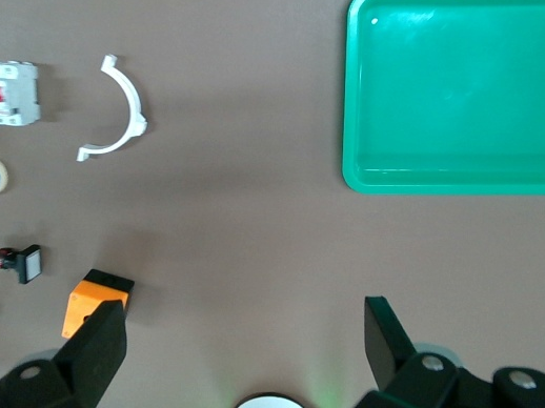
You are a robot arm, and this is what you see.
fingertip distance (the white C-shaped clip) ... 0.426 meters.
